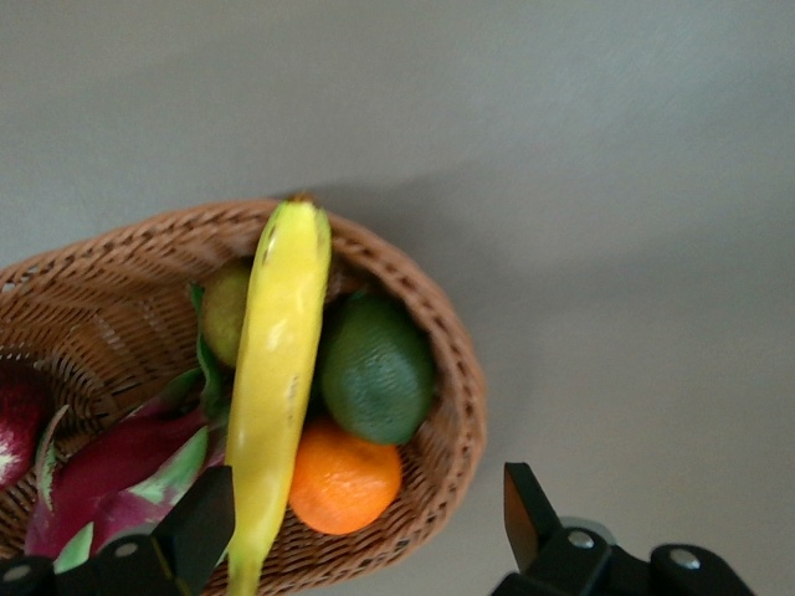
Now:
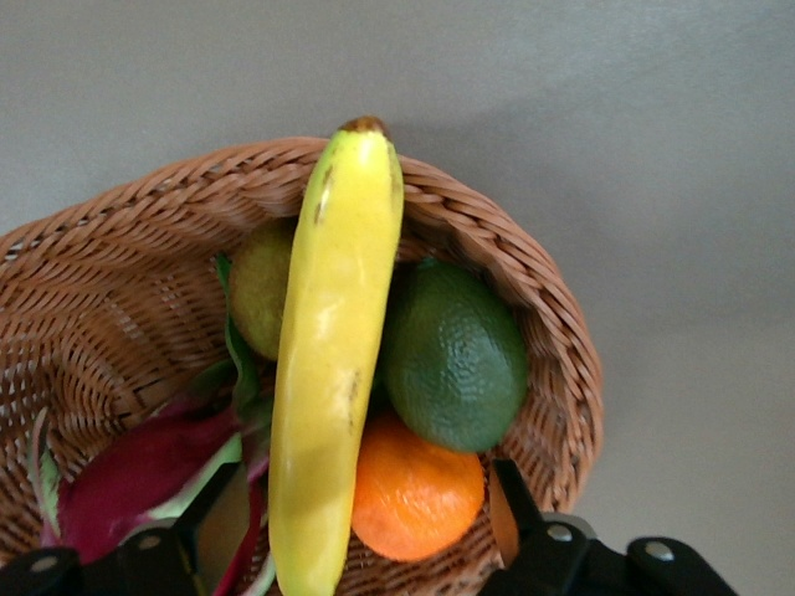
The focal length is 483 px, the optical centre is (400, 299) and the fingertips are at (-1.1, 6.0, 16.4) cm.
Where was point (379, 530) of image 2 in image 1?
[312, 506]
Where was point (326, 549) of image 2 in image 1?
[265, 515]
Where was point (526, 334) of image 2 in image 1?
[431, 351]
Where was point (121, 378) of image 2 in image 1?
[102, 383]
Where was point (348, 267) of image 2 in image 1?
[288, 297]
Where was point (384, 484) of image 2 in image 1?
[317, 468]
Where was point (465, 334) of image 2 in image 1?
[379, 350]
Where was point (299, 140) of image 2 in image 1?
[260, 202]
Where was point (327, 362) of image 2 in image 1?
[272, 368]
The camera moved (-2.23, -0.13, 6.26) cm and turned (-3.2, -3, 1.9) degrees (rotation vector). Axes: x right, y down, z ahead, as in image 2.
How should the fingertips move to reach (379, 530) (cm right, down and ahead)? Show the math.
In image 1: (312, 506)
Lens distortion: small
Corrected for the turn = (312, 506) rotated by (3.2, 3, -1.9) degrees = (346, 476)
Disparity in y = 476 - 530 = -54 px
Pixels from centre = 476 - 299 = 177 px
Depth = (focal length × move down - pixels from centre × move ahead) / disparity = (483 × (-0.13) - 177 × 6.26) / (-54) = (-62.79 - 1108.02) / (-54) = -1170.81 / (-54) = 21.7 cm
Right of the camera = (x - centre x) × depth / focal length = (379 - 400) × 21.7 / 483 = -0.9 cm
Down from the camera = (y - centre y) × depth / focal length = (530 - 299) × 21.7 / 483 = 10.4 cm
Offset = (right, down, depth) - fingertips = (-0.9, 10.4, 21.7) - (-1.1, 6.0, 16.4) = (0.2, 4.4, 5.3) cm
Would the fingertips close on that exact spot? no
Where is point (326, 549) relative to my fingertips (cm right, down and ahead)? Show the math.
In image 1: (265, 515)
Lens distortion: small
Corrected for the turn = (265, 515) rotated by (3.2, 3, -1.9) degrees = (301, 485)
Disparity in y = 485 - 549 = -64 px
Pixels from centre = 485 - 299 = 186 px
Depth = (focal length × move down - pixels from centre × move ahead) / disparity = (483 × (-0.13) - 186 × 6.26) / (-64) = (-62.79 - 1164.36) / (-64) = -1227.15 / (-64) = 19.2 cm
Right of the camera = (x - centre x) × depth / focal length = (326 - 400) × 19.2 / 483 = -2.9 cm
Down from the camera = (y - centre y) × depth / focal length = (549 - 299) × 19.2 / 483 = 9.9 cm
Offset = (right, down, depth) - fingertips = (-2.9, 9.9, 19.2) - (-1.1, 6.0, 16.4) = (-1.8, 3.9, 2.8) cm
Would the fingertips close on that exact spot? no
